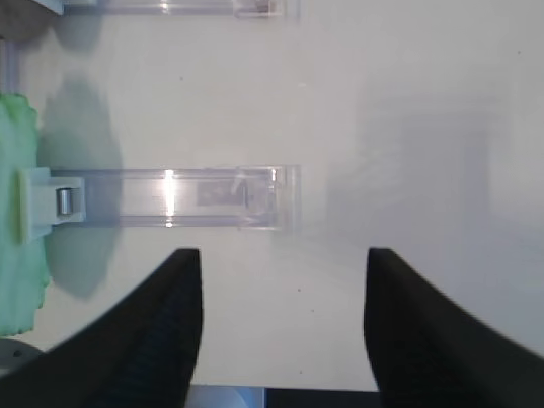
Comparing the surface at (237, 49) with the surface at (16, 26), the nearer to the camera is the surface at (16, 26).
Going straight from the surface at (16, 26) to the surface at (370, 72) covers 0.188 m.
The Euclidean distance from the surface at (269, 361) to the surface at (186, 139) measures 0.143 m.
The camera sees the surface at (141, 251) at a depth of 0.303 m.
From the lens, the surface at (186, 139) is about 0.295 m away.
Going straight from the surface at (237, 49) to the surface at (141, 251) covers 0.134 m.
From where the picture was taken, the surface at (269, 361) is about 0.305 m away.
